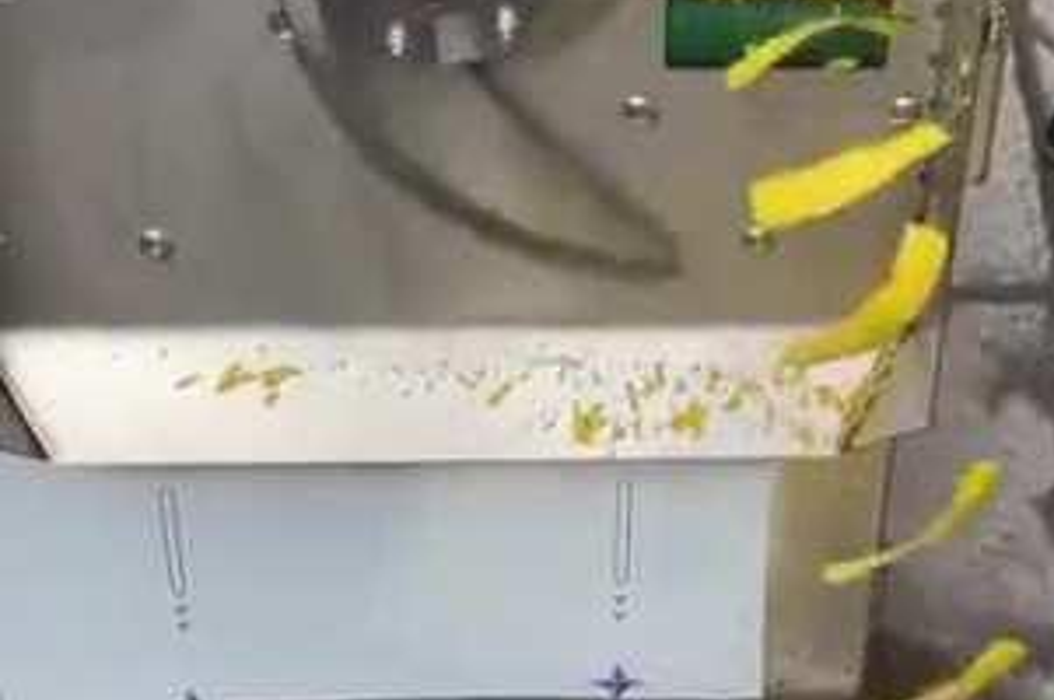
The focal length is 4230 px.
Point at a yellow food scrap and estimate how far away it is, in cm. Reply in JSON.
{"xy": [842, 176], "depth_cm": 171.4}
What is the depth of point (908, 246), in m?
1.748
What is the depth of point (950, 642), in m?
2.154
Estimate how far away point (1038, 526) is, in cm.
221.5
